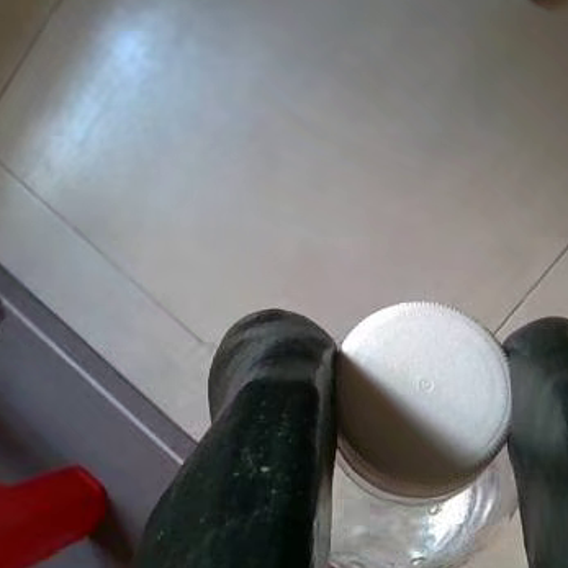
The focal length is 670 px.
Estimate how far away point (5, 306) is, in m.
0.787
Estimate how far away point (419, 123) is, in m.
0.632
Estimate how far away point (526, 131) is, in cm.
61.1
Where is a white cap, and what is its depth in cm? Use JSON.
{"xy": [423, 374], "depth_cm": 9.2}
